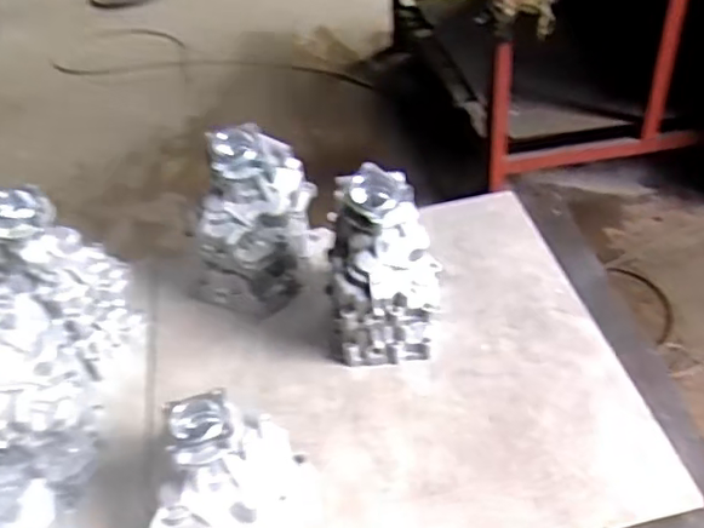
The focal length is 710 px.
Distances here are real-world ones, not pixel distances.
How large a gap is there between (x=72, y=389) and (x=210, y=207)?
14.87 inches

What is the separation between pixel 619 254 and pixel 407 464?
1082 mm

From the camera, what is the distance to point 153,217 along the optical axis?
2.353m

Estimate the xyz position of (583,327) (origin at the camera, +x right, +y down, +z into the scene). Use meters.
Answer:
(0.401, 0.110, 1.224)

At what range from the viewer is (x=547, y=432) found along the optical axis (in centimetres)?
110.6

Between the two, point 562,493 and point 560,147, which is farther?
point 560,147

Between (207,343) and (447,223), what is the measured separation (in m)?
0.534

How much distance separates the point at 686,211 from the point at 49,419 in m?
1.714

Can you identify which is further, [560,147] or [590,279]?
[560,147]

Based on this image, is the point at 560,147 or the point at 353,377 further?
the point at 560,147

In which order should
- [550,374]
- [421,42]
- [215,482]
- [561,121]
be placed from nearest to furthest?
[215,482] → [550,374] → [561,121] → [421,42]

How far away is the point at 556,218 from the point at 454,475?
62.3 cm

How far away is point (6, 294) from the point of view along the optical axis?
1.090 metres

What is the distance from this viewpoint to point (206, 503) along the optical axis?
0.988m

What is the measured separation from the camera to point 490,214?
1.485 m

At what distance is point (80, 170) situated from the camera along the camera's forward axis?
2.626m

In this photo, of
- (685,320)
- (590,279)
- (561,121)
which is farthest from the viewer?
(561,121)

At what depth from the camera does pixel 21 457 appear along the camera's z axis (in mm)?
1081

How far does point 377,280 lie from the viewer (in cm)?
113.0

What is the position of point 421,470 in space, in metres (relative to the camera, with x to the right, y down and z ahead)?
(0.105, 0.314, 1.083)

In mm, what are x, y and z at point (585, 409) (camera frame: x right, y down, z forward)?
(369, 230, 1114)

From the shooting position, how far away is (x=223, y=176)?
3.985 feet

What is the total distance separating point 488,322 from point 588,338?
0.172m
